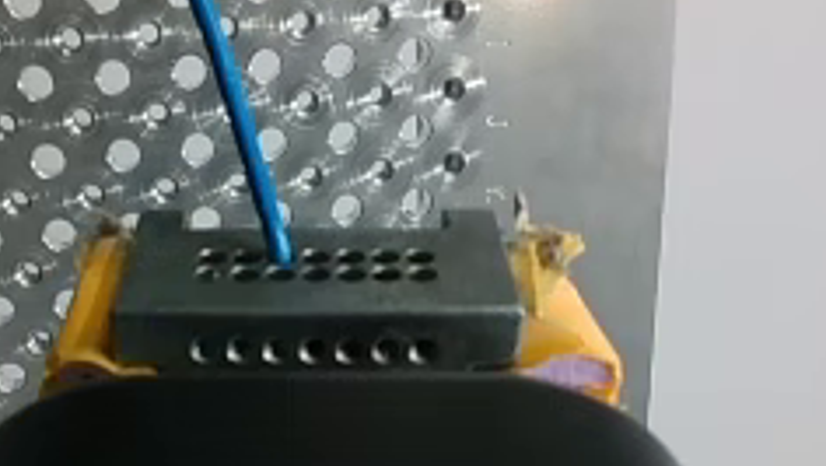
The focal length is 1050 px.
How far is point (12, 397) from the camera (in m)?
0.304
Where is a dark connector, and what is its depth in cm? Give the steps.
Location: (313, 292)
Opposite edges: (120, 292), (516, 292)
Apparent size = 516 - 120 = 396 px
Actual size ≈ 4.2 cm
Depth = focal length × actual size / apparent size = 1050 × 4.2 / 396 = 11.1 cm
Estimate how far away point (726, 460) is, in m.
0.348
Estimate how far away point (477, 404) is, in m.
0.078
